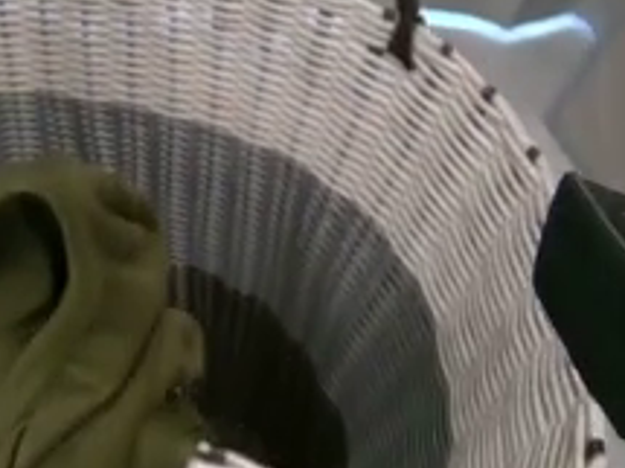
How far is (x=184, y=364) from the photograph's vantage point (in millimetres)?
361

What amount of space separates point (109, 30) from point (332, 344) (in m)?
0.277

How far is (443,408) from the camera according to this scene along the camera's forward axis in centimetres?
56.1

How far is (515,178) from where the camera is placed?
0.513m

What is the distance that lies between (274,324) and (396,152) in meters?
0.218

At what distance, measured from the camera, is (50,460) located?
0.318 meters

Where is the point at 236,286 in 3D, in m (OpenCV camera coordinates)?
(-0.064, 0.042, 0.768)

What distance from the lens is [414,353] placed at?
0.608m

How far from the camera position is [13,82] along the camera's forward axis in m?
0.685

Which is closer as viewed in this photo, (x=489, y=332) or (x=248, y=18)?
(x=489, y=332)

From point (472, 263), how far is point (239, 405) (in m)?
0.318

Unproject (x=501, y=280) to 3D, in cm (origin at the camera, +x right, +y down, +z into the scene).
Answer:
(9.5, 2.4, 52.3)

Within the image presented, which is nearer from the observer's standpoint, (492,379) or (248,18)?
(492,379)

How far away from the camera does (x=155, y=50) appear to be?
0.651 metres

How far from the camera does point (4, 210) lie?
29.0cm

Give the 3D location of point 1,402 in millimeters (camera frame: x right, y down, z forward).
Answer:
(-108, 59, 313)

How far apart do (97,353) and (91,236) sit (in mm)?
43

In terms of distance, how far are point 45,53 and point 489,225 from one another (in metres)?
0.343

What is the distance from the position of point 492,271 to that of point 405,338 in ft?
0.343

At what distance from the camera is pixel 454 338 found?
0.564 metres
